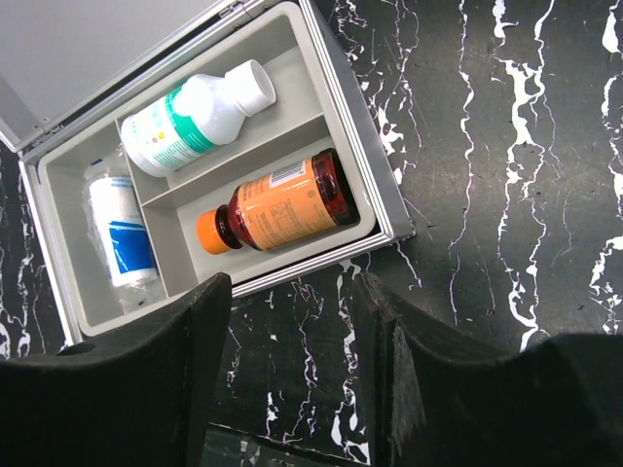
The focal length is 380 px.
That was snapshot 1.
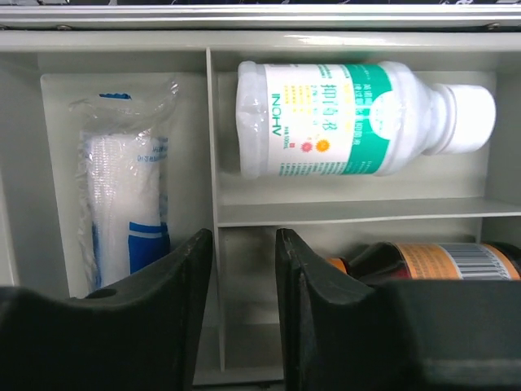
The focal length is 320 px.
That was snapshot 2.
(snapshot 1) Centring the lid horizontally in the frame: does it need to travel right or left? Right
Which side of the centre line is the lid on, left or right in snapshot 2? Right
